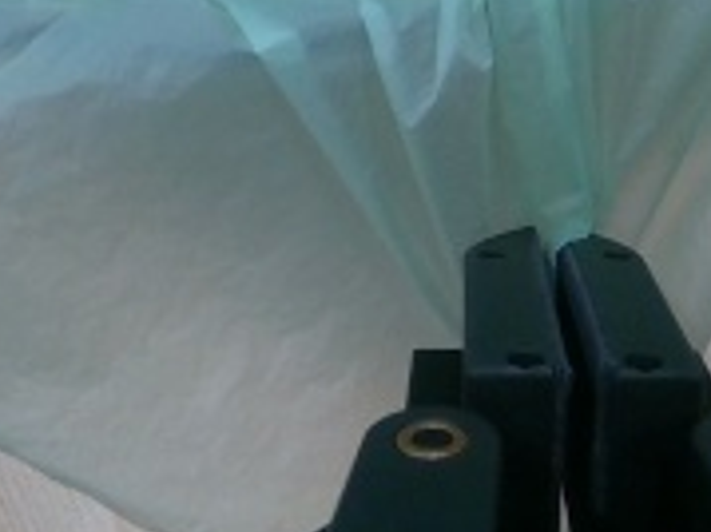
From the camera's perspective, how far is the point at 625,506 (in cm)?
7.6

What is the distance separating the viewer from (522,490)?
0.254 feet

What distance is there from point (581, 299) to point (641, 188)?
0.054 meters

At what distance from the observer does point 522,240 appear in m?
0.116

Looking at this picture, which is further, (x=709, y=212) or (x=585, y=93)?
(x=709, y=212)

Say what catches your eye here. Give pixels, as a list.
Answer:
- green bag (216, 129)

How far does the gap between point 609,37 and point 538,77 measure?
12 millimetres

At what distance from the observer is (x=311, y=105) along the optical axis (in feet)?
0.387

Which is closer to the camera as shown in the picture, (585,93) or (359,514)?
(359,514)

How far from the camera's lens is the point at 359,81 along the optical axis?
0.384 feet

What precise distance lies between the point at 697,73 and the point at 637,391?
0.071 m

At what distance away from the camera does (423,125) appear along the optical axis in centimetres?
11.7

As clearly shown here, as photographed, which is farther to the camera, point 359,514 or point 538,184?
point 538,184

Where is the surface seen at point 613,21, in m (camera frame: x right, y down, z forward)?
(0.036, -0.034, 0.117)

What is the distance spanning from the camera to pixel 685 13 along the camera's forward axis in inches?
4.68

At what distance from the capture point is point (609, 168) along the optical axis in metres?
0.130

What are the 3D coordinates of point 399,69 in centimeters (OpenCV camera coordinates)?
(0.6, -2.6, 11.5)

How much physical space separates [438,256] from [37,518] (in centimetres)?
16.1
